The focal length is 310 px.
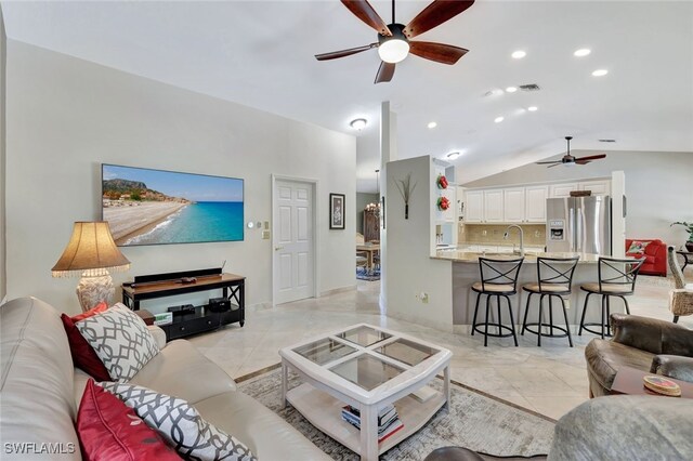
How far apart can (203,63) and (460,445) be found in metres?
3.98

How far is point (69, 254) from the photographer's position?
232 cm

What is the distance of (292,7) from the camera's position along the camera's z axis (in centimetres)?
260

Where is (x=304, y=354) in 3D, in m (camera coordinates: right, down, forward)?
(-0.28, 0.83, 2.08)

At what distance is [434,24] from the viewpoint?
216 cm

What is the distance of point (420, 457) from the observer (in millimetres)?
1672

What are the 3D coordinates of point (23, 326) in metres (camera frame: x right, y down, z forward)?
(-1.20, 0.36, 1.15)

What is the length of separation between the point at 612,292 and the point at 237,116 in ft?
15.8

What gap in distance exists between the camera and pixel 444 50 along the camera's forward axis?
2488mm

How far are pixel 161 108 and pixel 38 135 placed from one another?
114 centimetres

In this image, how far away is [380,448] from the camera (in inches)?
63.0

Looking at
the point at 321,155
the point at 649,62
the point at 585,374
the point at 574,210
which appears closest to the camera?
the point at 585,374

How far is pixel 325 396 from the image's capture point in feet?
6.72

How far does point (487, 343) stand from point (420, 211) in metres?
1.65

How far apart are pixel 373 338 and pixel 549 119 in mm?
5074

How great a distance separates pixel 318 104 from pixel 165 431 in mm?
4222

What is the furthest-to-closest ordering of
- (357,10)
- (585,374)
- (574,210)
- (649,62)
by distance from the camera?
(574,210)
(649,62)
(585,374)
(357,10)

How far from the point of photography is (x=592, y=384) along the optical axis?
1938 mm

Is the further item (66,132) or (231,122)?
(231,122)

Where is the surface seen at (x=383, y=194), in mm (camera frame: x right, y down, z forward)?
(524, -509, 4352)

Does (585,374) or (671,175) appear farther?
(671,175)

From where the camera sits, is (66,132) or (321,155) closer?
(66,132)

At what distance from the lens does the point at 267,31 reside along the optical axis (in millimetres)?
2887
